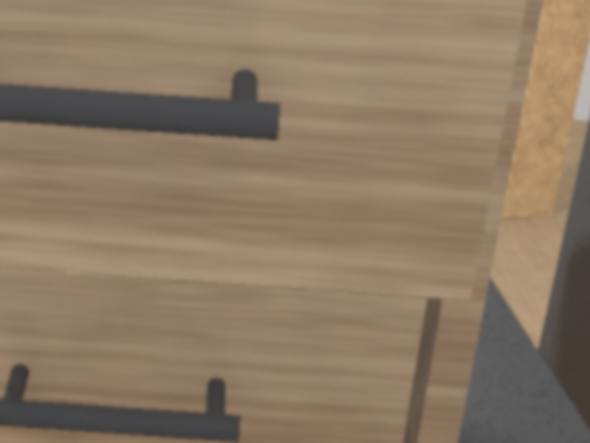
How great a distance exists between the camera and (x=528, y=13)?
1.654 ft

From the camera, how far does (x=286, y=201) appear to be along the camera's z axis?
0.438 meters

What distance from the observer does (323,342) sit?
21.72 inches

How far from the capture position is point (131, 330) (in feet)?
1.794

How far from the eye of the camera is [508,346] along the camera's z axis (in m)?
1.101
